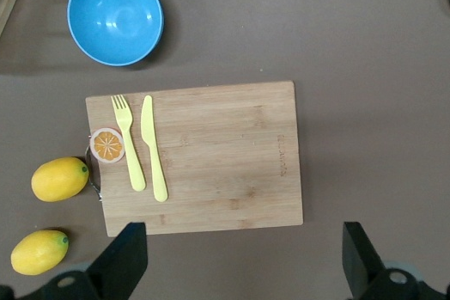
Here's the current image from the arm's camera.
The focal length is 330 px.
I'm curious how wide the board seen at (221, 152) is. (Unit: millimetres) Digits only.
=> 328
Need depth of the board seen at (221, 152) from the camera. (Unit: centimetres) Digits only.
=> 53.8
